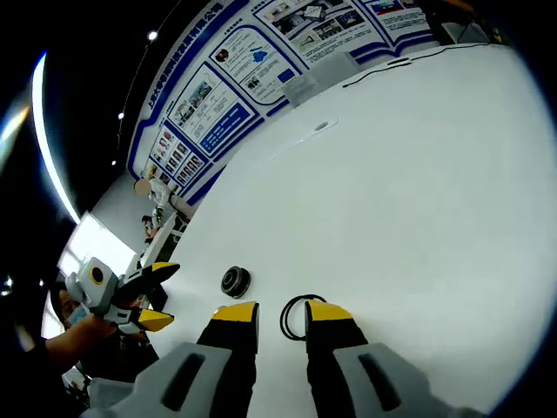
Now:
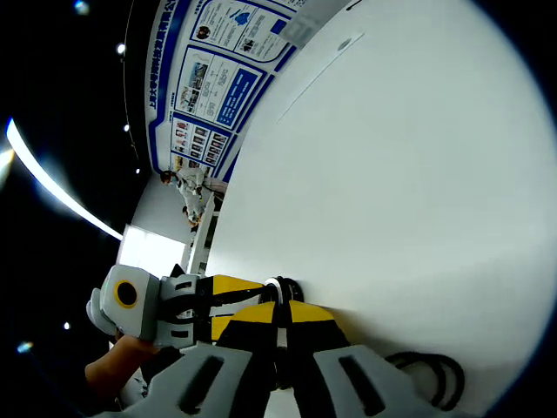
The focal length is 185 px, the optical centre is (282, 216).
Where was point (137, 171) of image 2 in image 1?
[114, 162]
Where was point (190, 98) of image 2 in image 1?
[184, 113]
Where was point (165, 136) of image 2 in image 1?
[150, 140]
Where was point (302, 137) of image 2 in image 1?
[270, 189]
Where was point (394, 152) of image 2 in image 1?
[313, 209]
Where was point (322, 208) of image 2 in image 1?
[270, 233]
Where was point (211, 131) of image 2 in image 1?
[191, 152]
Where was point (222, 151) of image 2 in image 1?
[194, 175]
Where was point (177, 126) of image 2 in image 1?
[164, 135]
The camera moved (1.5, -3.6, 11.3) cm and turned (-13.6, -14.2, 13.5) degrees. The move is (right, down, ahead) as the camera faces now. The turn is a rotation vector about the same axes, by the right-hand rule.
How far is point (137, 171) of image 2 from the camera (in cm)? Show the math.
In image 1: (114, 162)
Lens distortion: too large to triangulate
Depth by eye ≈ 289.8 cm
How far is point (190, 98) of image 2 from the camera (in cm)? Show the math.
In image 1: (184, 113)
Lens distortion: too large to triangulate
Depth by eye ≈ 192.9 cm
